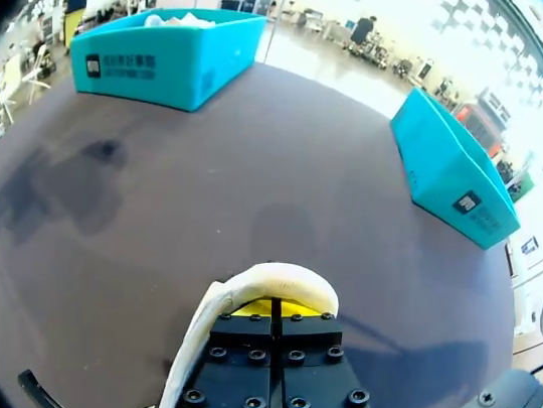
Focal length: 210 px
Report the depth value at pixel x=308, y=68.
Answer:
Close to 285.5 cm.
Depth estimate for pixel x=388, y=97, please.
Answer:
It's about 336.3 cm away.
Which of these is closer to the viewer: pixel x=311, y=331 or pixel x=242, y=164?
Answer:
The closer one is pixel x=311, y=331.
